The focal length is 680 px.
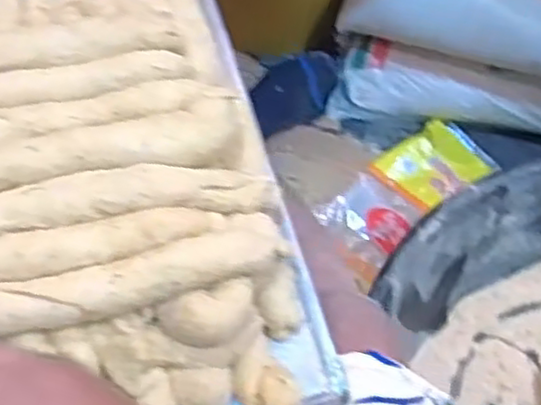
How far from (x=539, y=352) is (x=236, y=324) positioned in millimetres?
503

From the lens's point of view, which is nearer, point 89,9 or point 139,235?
point 139,235

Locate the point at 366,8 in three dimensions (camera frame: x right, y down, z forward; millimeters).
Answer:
(120, -252, 902)

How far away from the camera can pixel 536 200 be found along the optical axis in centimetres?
81.3

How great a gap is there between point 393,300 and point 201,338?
1.066 ft

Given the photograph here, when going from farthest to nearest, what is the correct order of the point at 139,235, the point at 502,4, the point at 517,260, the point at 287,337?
1. the point at 517,260
2. the point at 502,4
3. the point at 287,337
4. the point at 139,235

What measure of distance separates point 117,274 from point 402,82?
2.020 feet

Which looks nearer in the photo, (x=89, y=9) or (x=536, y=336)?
(x=89, y=9)

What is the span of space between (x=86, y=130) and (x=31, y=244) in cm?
9.1

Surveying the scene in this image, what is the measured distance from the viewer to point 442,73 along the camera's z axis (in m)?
0.940

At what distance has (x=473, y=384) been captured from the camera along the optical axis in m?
0.835

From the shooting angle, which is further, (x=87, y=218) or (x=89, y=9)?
(x=89, y=9)

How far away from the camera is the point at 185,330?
46.3cm

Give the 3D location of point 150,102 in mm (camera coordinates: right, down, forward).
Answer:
(-90, -75, 500)

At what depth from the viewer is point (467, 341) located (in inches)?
33.64

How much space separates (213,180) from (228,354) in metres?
0.125

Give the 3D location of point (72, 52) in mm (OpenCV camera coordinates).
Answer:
(-155, -117, 516)

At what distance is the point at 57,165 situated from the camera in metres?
0.467

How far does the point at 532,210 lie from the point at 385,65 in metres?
0.279

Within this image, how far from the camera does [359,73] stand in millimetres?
980

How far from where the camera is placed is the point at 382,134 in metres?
0.982

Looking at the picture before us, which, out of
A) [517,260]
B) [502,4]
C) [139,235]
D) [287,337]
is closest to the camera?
[139,235]

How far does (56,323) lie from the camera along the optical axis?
1.455 feet
